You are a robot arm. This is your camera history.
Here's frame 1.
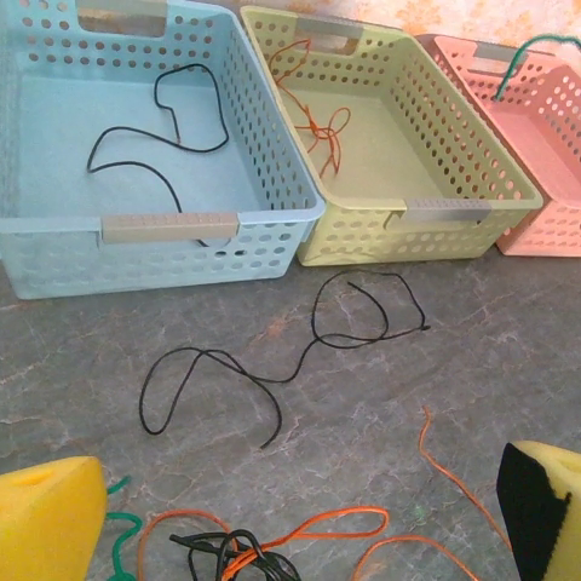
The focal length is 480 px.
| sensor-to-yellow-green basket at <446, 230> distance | 396 millimetres |
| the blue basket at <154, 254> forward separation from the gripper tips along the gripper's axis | 216 millimetres |
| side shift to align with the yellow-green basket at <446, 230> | 120 millimetres right |
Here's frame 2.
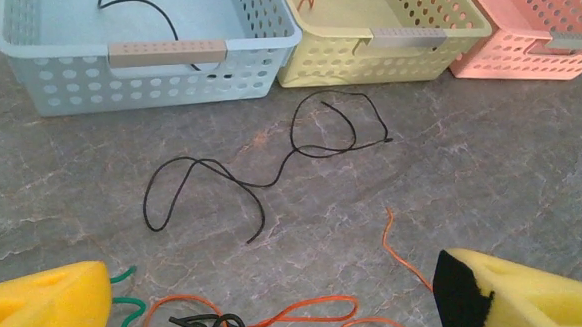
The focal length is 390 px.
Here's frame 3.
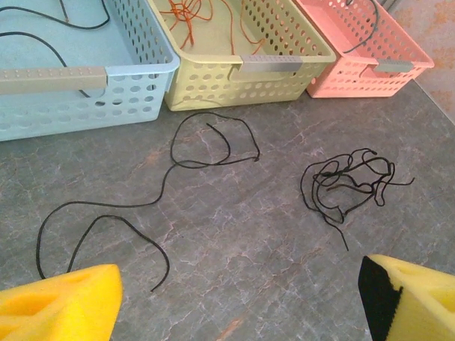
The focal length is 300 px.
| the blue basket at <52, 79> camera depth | 202 millimetres |
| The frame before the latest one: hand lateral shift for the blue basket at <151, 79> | 91 millimetres left |
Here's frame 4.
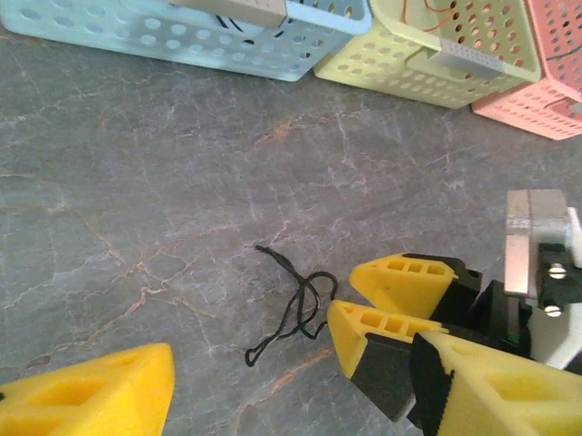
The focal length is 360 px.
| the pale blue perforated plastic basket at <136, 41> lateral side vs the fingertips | left |
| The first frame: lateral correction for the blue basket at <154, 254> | left |
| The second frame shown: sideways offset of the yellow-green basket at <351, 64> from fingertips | 74 millimetres right |
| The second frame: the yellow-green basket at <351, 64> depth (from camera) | 369 millimetres |
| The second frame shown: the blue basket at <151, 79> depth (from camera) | 296 millimetres |
